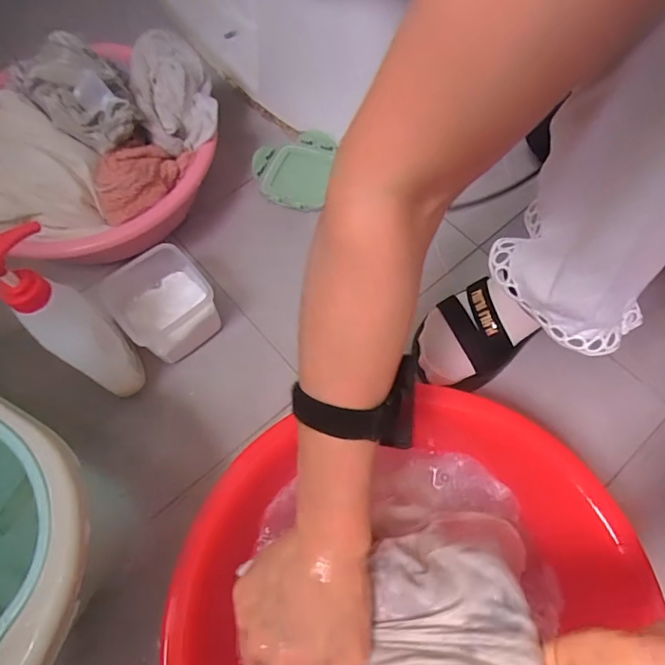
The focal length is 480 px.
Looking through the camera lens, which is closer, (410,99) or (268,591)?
(410,99)

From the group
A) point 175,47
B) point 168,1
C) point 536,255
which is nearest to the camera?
point 536,255

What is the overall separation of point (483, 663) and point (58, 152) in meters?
0.61

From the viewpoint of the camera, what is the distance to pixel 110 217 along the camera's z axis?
54.4 centimetres

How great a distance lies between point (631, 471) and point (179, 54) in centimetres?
72.7

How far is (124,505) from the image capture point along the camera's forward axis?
0.50 m

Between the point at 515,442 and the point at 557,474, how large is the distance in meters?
0.04

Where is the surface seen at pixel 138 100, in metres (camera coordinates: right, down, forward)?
(-0.227, -0.272, 0.556)

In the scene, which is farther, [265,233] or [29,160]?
[265,233]

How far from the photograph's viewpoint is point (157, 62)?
22.23 inches

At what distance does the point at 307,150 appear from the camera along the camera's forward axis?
2.330ft

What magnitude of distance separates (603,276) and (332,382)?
0.15m

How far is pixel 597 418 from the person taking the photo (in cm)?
56.2

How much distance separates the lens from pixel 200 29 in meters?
0.81

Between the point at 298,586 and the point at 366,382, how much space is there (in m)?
0.15

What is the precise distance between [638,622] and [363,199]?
1.291 ft

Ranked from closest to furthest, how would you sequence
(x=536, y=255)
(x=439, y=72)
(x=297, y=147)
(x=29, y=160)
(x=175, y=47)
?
(x=439, y=72)
(x=536, y=255)
(x=29, y=160)
(x=175, y=47)
(x=297, y=147)

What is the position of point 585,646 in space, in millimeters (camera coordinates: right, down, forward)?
(144, 178, 269)

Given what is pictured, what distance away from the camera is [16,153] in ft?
1.67

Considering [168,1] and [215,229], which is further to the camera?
[168,1]

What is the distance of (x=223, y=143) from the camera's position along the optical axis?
2.307 feet

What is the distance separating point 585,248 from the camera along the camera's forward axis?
0.24 metres

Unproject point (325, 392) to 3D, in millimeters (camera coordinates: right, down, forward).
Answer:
(-4, 36, 287)
